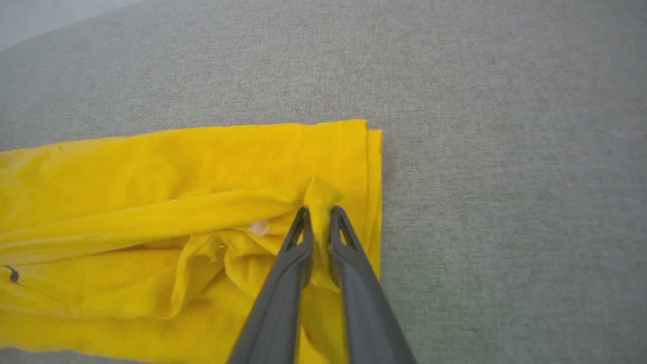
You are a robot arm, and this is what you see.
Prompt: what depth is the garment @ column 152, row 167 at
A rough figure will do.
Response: 13 cm.

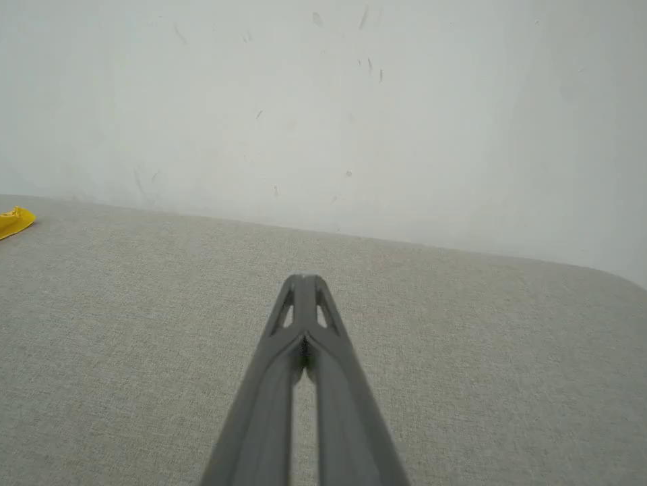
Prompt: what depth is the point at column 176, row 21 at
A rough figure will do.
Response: 48 cm.

